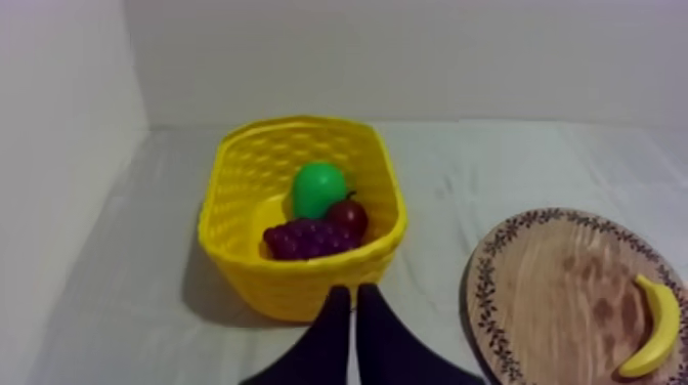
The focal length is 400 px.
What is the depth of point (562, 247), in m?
0.433
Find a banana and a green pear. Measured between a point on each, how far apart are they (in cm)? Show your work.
Banana: pixel (663, 326), depth ≈ 30.2 cm
Green pear: pixel (318, 187), depth ≈ 46.0 cm
Offset across the image ≈ 39.8 cm
Depth offset = 46.0 − 30.2 = 15.8 cm
Total distance = √(offset across the image² + depth offset²) = √(39.8² + 15.8²) = 42.8 cm
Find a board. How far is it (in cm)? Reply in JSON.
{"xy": [553, 277], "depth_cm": 40.0}
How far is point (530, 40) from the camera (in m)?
0.603
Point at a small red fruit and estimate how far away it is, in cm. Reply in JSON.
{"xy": [349, 217], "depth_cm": 43.2}
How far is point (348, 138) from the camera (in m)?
0.478
